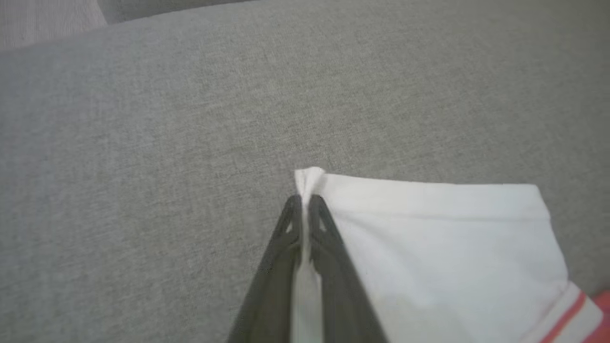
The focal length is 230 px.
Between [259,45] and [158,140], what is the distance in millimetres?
68

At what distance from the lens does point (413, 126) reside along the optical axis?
0.370ft

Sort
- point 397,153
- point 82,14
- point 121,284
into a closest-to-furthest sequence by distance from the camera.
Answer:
point 121,284, point 397,153, point 82,14

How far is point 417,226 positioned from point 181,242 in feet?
0.311

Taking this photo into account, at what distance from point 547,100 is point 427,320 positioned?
0.473ft

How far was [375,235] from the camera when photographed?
0.093 meters

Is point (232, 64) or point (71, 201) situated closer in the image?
point (71, 201)

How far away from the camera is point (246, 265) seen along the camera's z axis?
0.089 metres

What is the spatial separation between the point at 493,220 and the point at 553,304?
0.040 metres

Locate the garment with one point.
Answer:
(428, 247)

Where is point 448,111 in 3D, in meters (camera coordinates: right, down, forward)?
(0.073, -0.036, 0.118)

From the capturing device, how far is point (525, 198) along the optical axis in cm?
10.8

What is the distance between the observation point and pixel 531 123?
12.2cm

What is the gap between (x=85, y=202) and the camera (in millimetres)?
89

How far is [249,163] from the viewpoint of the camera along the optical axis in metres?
0.100

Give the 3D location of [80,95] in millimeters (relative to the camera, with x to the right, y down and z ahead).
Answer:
(-102, -40, 101)

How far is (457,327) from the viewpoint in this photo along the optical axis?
0.280 feet

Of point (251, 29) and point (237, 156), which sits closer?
point (237, 156)
